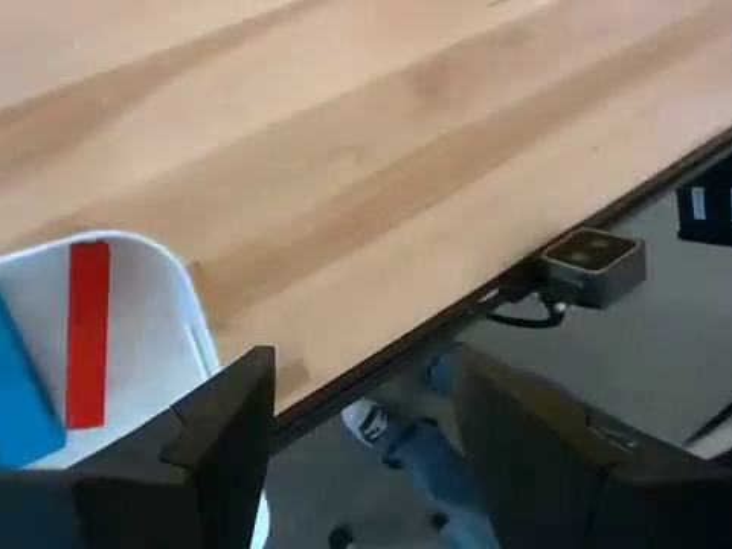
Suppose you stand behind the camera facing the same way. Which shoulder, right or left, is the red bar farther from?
right
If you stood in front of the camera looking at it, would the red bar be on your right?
yes
